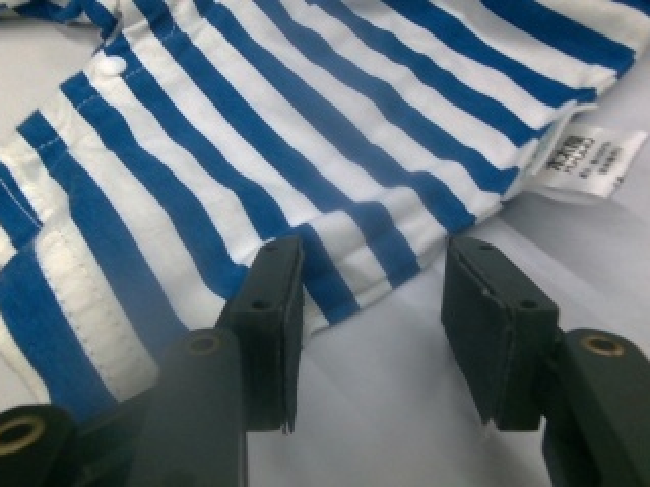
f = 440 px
### I'd like to know the distance between the spot at (137, 364) and the small white care label seen at (583, 157). Use cm. Round it. Just the number.
12

### Looking at this photo, what's the depth of the spot at (240, 185) in cm? Round it. Just the number.
12

### what is distance of the small white care label seen at (583, 157) to the camera
Use cm. Round it. Just the number.
11

### Along the viewing direction, how far away is the spot at (624, 203) in cm? Round it. Just the number.
12

### For this image, is the camera closer to the spot at (261, 98) or not, when compared with the spot at (137, 364)?
No

